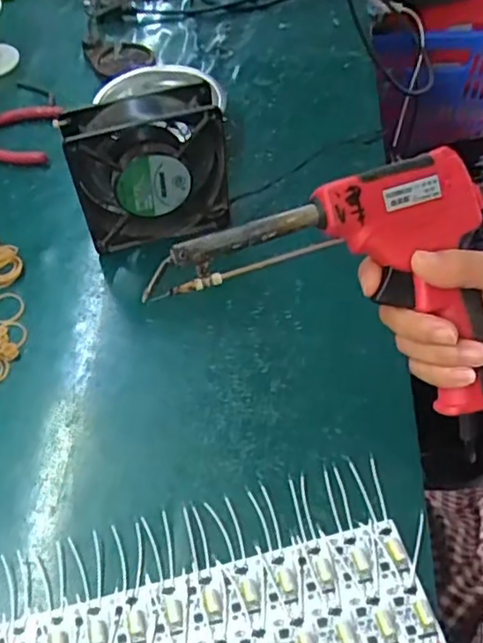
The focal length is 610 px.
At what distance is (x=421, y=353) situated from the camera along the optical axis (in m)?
0.360

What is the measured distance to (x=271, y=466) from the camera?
0.406 m

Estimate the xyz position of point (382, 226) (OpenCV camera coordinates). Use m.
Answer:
(0.076, -0.052, 0.342)

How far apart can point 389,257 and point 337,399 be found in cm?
12.2

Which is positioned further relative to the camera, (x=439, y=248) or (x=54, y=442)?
(x=54, y=442)

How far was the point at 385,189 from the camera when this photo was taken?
0.342m

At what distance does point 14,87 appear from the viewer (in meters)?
0.682

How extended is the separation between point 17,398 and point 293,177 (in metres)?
0.312

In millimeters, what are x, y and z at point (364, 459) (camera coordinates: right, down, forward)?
(79, 90, 404)

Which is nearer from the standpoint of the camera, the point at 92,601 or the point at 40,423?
the point at 92,601

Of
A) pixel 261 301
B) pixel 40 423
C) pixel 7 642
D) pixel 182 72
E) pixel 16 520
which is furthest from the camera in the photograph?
pixel 182 72

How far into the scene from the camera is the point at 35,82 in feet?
2.193

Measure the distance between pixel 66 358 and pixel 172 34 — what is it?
47.7cm

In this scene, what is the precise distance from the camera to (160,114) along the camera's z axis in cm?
44.8

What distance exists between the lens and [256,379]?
1.466 ft

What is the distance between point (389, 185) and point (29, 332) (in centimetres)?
29.6

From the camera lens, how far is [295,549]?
371 millimetres

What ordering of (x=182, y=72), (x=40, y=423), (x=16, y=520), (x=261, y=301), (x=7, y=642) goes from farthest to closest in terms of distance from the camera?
1. (x=182, y=72)
2. (x=261, y=301)
3. (x=40, y=423)
4. (x=16, y=520)
5. (x=7, y=642)

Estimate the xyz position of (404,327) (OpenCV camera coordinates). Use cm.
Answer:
(9.4, 0.3, 36.2)

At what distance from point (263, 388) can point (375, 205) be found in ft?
0.525

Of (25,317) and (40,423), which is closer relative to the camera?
(40,423)

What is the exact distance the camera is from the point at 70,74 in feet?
2.274

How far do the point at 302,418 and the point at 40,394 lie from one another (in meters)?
0.192
